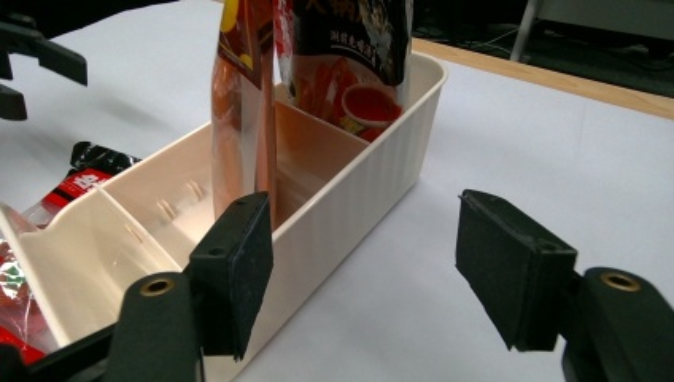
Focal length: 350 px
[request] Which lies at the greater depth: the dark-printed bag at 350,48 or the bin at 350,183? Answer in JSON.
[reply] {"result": "dark-printed bag"}
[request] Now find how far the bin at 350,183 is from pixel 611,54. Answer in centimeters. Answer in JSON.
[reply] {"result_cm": 212.0}
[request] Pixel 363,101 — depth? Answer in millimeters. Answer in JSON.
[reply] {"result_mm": 209}
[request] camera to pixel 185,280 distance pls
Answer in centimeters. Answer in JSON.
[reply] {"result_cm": 6.7}
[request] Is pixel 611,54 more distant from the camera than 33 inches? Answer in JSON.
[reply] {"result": true}
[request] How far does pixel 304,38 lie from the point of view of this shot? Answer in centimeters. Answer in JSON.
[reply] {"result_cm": 22.8}
